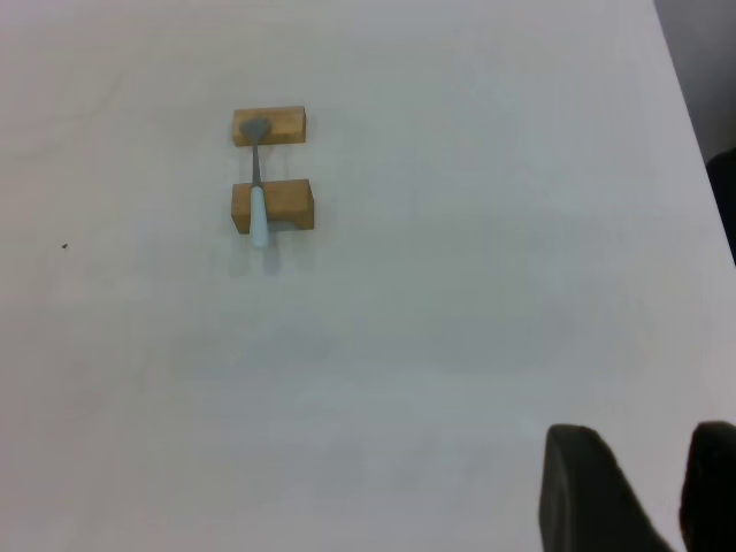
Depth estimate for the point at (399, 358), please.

505 millimeters

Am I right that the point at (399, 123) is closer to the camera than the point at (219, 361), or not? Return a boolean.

False

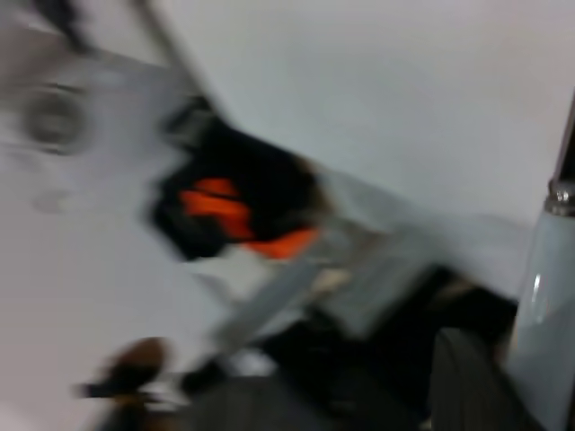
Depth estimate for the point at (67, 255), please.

1461 millimeters

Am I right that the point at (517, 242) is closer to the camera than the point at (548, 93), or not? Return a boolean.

False

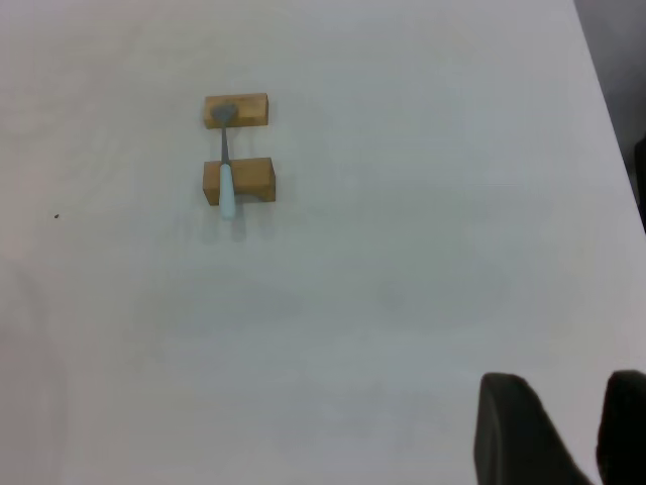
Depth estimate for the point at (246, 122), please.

606 millimeters

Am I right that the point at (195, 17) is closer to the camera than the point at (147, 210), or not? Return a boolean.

False

